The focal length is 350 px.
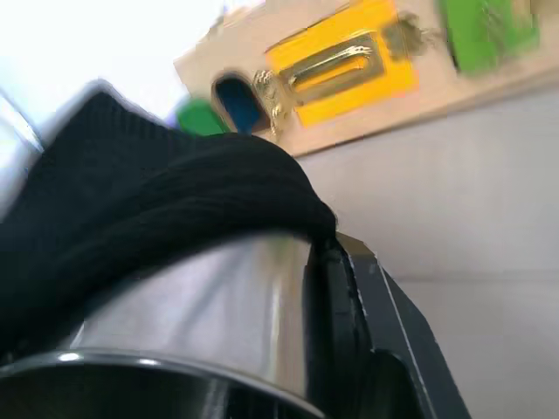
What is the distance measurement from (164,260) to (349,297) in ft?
0.116

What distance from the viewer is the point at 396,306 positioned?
0.212 feet

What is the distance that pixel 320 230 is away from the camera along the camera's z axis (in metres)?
0.087

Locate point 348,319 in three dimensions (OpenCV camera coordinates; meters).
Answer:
(0.014, 0.021, 0.064)

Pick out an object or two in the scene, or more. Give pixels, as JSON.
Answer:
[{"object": "metal cup", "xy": [210, 315]}]

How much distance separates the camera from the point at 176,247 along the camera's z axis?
0.199 feet

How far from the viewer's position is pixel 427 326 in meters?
0.063

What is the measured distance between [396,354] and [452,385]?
10mm

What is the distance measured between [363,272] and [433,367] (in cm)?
2.1

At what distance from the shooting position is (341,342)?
62 millimetres

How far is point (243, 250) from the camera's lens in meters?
0.064

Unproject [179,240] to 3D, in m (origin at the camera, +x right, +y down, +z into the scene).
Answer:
(-0.017, 0.005, 0.061)

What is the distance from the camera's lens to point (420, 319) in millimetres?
64

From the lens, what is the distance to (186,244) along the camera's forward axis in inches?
2.41

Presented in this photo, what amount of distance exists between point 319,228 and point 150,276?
43mm
